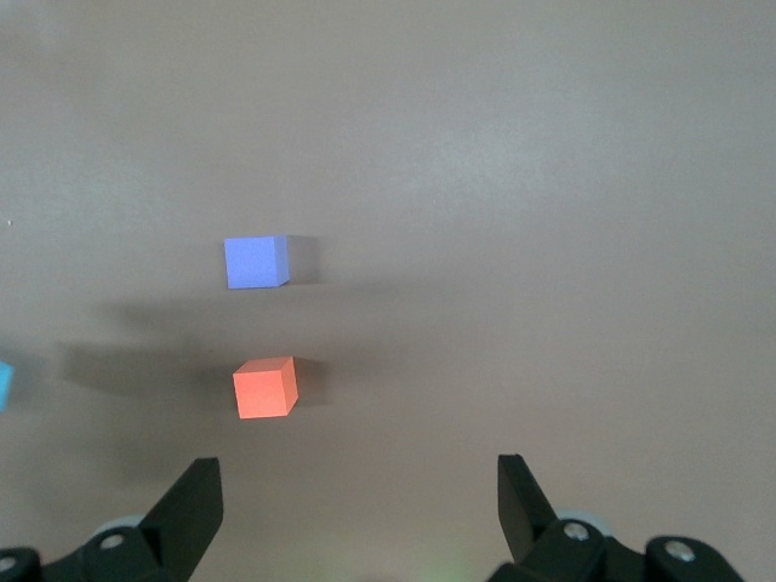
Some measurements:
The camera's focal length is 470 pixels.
(1) Suppose a half-photo thumbnail must exclude the small light sky-blue matte cube near [257, 260]. Which half, left or right, should it show?
[A] left
[B] right
Solution: B
(2) With scissors working down from the picture's top, which of the orange block near [264, 382] or the small light sky-blue matte cube near [257, 260] do they reach first?
[A] the small light sky-blue matte cube
[B] the orange block
Solution: A
